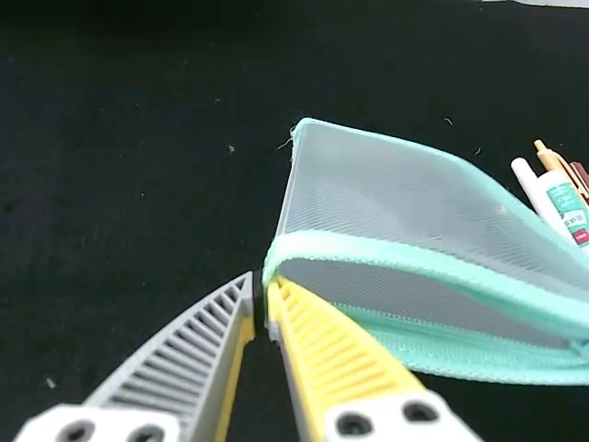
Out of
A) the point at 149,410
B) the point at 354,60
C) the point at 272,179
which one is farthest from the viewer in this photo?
the point at 354,60

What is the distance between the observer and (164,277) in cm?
24.7

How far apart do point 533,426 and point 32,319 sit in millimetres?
283

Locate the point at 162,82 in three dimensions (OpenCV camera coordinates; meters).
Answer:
(-0.092, -0.100, 0.318)

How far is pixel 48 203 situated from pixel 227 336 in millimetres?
212

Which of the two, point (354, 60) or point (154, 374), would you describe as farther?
point (354, 60)

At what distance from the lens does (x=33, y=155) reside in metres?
0.28

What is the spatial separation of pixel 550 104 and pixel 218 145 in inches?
11.36

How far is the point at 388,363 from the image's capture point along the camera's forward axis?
0.292ft

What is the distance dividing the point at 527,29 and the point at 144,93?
1.197 feet

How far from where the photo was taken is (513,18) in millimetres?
413

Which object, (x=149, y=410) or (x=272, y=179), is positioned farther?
(x=272, y=179)

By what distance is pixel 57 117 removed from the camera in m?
0.29

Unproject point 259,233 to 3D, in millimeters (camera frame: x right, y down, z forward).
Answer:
(-16, 12, 268)

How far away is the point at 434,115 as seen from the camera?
0.34 m

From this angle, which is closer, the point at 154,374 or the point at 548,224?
the point at 154,374

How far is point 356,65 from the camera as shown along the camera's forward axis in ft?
1.16

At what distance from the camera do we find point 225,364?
0.315 ft

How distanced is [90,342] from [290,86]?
0.751 feet

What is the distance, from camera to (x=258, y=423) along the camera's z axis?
218 millimetres

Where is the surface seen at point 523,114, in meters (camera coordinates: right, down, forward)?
(0.200, -0.084, 0.352)

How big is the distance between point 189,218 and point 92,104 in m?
0.12

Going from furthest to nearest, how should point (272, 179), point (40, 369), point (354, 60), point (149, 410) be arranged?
point (354, 60) → point (272, 179) → point (40, 369) → point (149, 410)
